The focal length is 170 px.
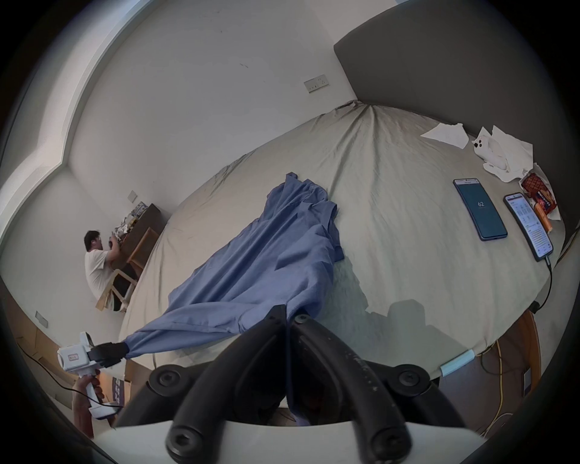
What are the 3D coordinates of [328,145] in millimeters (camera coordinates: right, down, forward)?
(163, -367, 654)

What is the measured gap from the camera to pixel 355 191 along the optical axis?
397 millimetres

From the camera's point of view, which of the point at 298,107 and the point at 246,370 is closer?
the point at 246,370

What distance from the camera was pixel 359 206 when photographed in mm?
360

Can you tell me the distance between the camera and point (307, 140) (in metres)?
0.83

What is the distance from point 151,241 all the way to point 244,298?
5.327 ft

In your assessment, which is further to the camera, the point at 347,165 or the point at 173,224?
the point at 173,224

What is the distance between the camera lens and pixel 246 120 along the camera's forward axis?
1.13 metres

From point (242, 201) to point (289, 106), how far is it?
3.080 feet

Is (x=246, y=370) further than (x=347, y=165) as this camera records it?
No

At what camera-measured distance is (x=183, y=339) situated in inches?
11.26

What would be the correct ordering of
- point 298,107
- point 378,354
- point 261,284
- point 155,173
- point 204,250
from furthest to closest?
point 155,173
point 298,107
point 204,250
point 261,284
point 378,354

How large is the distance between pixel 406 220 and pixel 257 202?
0.49 metres

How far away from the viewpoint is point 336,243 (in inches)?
12.80

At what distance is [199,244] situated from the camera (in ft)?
2.15

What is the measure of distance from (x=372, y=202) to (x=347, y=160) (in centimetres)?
23.3

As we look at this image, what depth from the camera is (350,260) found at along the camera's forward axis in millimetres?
291

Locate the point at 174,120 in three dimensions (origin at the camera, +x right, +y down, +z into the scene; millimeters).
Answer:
(-971, -935, 1014)

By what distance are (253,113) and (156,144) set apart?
0.95 m

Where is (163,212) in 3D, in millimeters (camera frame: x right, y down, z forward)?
(-1472, -232, 1629)

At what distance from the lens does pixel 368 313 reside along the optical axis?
220 mm

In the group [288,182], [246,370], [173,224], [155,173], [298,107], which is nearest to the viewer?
[246,370]

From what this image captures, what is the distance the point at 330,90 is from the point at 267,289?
4.658ft
